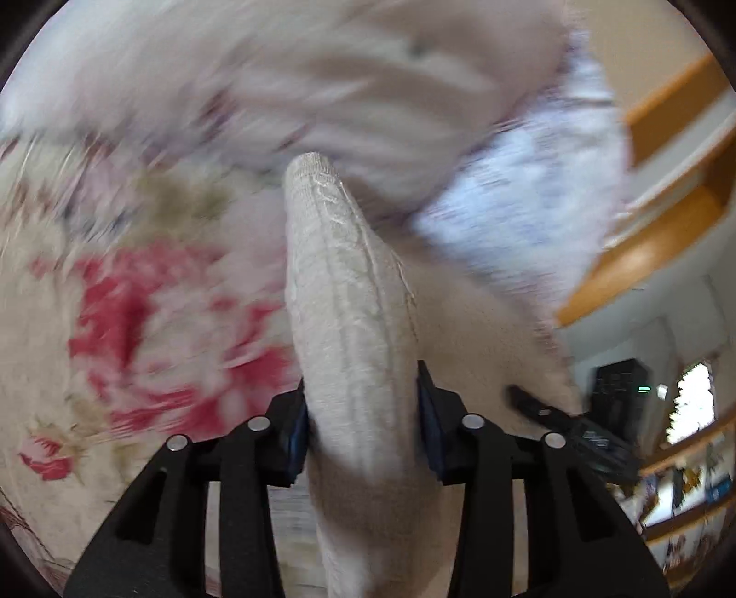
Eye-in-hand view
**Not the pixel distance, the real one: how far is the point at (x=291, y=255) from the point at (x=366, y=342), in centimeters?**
Around 5.8 cm.

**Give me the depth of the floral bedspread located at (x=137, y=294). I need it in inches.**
Around 4.2 in.

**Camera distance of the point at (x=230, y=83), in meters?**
Around 0.109 m.

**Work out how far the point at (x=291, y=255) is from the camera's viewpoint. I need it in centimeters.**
Around 12.8 cm.

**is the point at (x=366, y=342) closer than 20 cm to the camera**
Yes.

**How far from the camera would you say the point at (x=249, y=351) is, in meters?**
Around 0.134 m.

